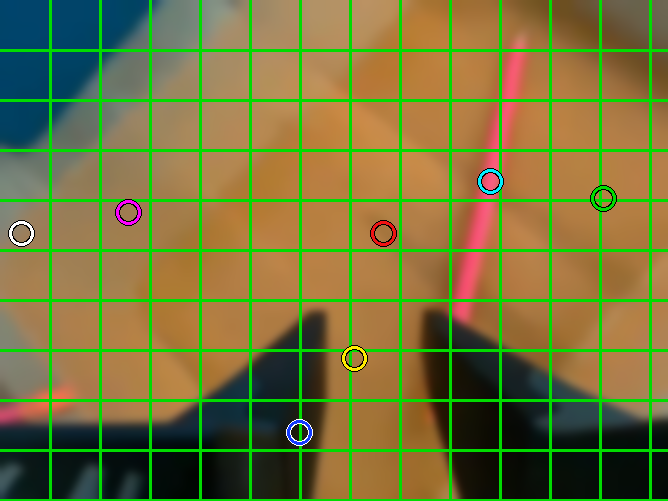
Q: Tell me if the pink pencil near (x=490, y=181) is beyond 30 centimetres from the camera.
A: no
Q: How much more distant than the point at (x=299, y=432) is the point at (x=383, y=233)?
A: 13.8 centimetres
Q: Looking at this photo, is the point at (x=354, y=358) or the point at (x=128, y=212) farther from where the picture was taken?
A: the point at (x=128, y=212)
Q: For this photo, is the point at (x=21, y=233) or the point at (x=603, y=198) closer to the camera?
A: the point at (x=603, y=198)
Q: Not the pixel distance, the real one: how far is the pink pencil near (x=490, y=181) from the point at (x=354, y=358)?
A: 9.9 centimetres
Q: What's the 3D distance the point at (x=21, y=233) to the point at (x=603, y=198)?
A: 29.2 centimetres
